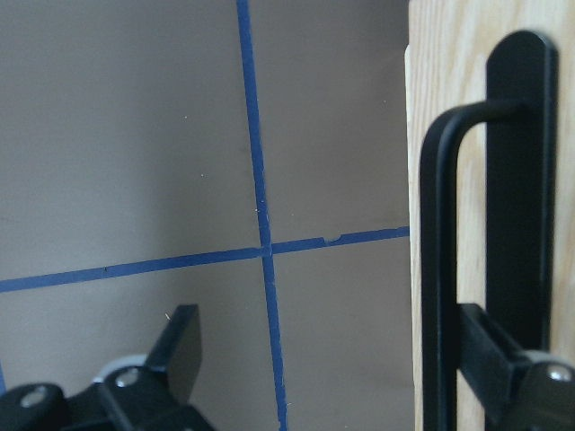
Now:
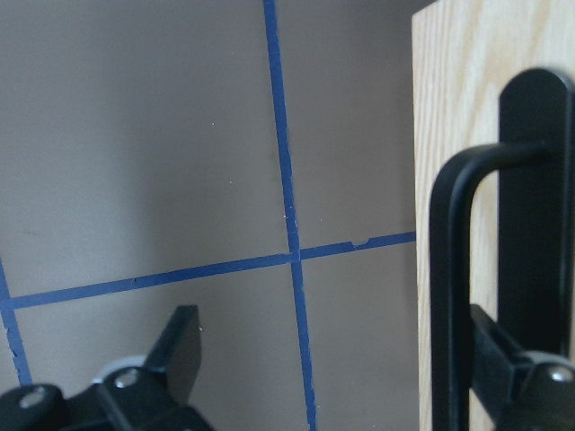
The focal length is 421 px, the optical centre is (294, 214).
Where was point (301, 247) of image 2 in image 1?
[272, 241]
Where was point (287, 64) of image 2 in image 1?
[259, 60]
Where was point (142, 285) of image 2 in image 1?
[113, 275]
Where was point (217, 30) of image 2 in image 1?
[192, 27]
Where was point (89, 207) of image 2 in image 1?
[62, 196]
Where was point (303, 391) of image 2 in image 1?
[273, 387]
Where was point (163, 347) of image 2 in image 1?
on the gripper
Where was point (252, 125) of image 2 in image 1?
[225, 119]
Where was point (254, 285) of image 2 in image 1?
[225, 279]
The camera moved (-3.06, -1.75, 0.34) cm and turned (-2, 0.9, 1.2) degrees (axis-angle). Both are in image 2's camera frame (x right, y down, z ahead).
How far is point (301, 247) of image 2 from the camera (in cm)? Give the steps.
In image 1: (272, 241)
Lens distortion: small
With the camera's turn undone = (272, 241) rotated by (2, -0.9, -1.2) degrees = (266, 227)
Parallax in x = 266 - 301 = -35 px
Pixels from centre = 266 - 294 = -28 px
Depth = (focal length × move right - pixels from centre × move ahead) / parallax = (421 × (-3.06) - (-28) × 0.34) / (-35) = (-1288.26 - (-9.52)) / (-35) = -1278.74 / (-35) = 36.5 cm
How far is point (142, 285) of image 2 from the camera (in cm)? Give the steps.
In image 1: (113, 275)
Lens distortion: small
With the camera's turn undone = (113, 275) rotated by (2, -0.9, -1.2) degrees = (107, 264)
Parallax in x = 107 - 142 = -35 px
Pixels from centre = 107 - 294 = -187 px
Depth = (focal length × move right - pixels from centre × move ahead) / parallax = (421 × (-3.06) - (-187) × 0.34) / (-35) = (-1288.26 - (-63.58)) / (-35) = -1224.68 / (-35) = 35.0 cm
